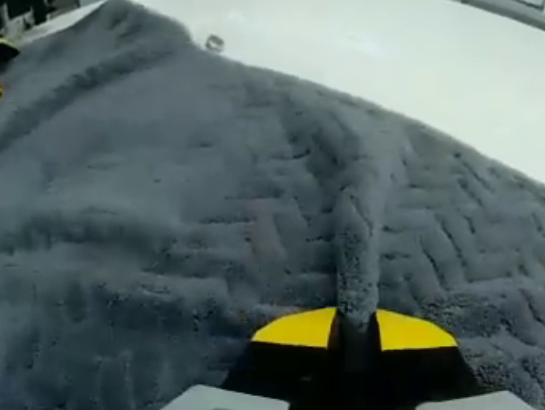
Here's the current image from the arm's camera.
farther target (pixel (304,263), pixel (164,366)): pixel (304,263)
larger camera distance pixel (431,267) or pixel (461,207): pixel (461,207)
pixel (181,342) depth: 116 millimetres
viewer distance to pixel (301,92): 212 millimetres
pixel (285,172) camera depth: 174 millimetres
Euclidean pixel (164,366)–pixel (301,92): 178 millimetres
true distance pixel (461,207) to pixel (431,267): 44 millimetres
